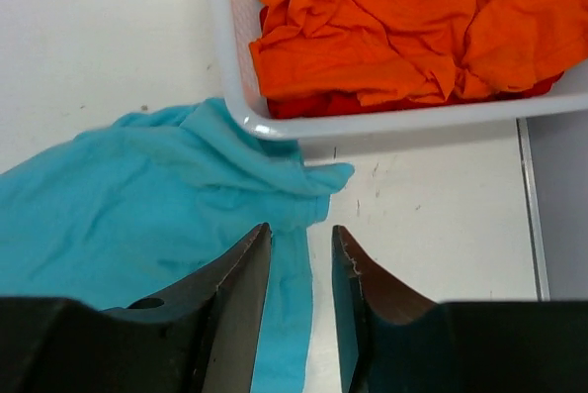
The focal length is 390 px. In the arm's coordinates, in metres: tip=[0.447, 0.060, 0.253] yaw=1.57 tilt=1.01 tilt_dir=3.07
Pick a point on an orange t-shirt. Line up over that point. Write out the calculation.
Orange t-shirt: at (431, 27)
Going straight down, the gripper lands at: (282, 236)
Offset right in the image ≈ 0.139 m
Offset up in the image ≈ 0.203 m
Image right, in the arm's axes = (cos(yaw), sin(yaw)) = (cos(1.57), sin(1.57)) = (0.001, 1.000)
Image up, in the arm's axes = (-sin(yaw), cos(yaw)) = (-1.000, 0.001)
Move = offset right × image right + offset up × image up = 0.139 × (0.001, 1.000) + 0.203 × (-1.000, 0.001) = (-0.203, 0.139) m
New position = tip + move = (0.447, 0.060) + (-0.203, 0.139) = (0.244, 0.199) m
Length of the move = √((-0.203)² + 0.139²) = 0.246 m
Lined up to begin with (within 0.02 m)? 0.246 ≥ 0.02, so no
